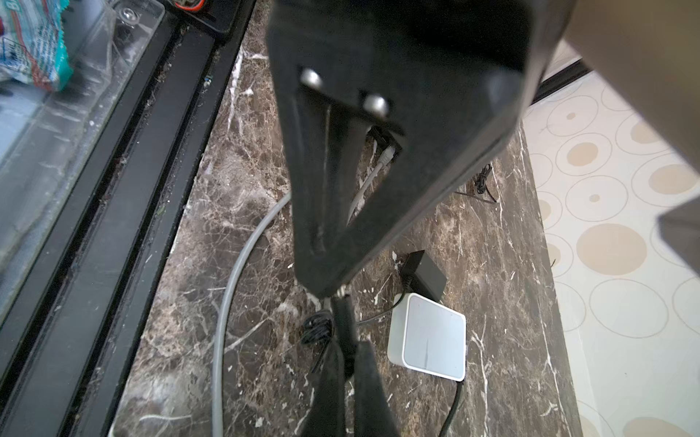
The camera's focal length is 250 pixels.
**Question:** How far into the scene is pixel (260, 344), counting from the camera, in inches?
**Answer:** about 7.6 inches

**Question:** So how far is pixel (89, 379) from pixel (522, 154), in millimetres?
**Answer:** about 812 millimetres

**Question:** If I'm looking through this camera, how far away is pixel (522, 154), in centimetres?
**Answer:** about 63.6 centimetres

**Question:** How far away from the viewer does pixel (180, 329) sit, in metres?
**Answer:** about 0.170 metres

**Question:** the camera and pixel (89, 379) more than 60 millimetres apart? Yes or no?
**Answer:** yes

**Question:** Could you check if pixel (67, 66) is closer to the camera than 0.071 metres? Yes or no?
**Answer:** no

